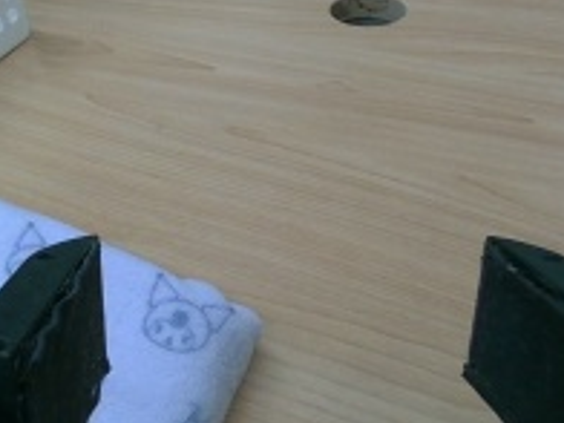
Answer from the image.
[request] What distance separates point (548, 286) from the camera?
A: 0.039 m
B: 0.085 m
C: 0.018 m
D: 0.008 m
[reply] B
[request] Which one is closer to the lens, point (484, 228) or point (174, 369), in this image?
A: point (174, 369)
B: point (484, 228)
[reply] A
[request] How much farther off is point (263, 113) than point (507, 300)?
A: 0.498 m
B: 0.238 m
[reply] B
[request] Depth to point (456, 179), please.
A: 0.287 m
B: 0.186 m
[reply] A
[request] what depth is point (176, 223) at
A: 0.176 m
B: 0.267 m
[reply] B
